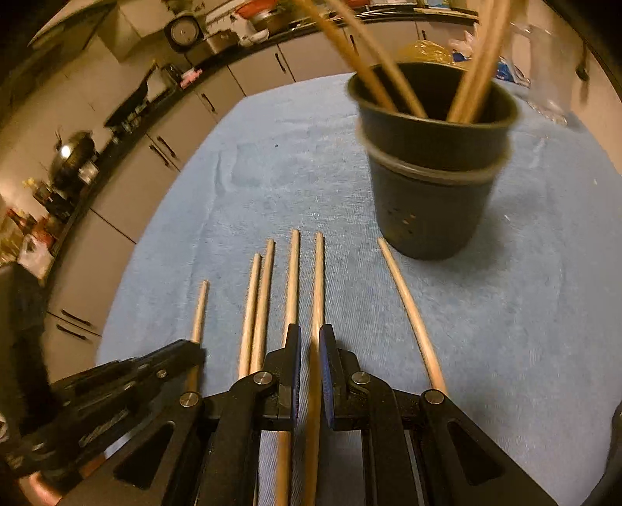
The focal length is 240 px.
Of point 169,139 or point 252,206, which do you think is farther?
point 169,139

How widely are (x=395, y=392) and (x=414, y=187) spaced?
0.270 ft

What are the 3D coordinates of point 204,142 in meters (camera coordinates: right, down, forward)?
(-0.183, -0.227, 0.357)

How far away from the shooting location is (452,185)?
80 mm

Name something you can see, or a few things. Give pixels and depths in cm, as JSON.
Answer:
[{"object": "single stick", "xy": [408, 311], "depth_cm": 12.8}, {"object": "cup", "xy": [428, 187], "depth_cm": 8.6}]

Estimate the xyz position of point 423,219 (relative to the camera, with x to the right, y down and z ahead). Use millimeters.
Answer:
(58, -25, 107)

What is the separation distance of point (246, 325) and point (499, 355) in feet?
0.54

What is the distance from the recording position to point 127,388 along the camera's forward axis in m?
0.08

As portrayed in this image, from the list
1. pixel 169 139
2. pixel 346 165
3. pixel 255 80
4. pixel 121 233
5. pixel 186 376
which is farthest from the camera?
pixel 255 80

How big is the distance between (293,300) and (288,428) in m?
0.10

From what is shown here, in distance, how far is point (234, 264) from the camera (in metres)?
0.19

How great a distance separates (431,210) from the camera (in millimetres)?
99

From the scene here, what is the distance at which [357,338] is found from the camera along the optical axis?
134 millimetres

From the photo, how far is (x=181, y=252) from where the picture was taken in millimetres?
227

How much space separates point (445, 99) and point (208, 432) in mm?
190

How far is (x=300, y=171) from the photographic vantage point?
0.22 m

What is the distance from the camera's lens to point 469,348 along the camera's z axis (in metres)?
0.11
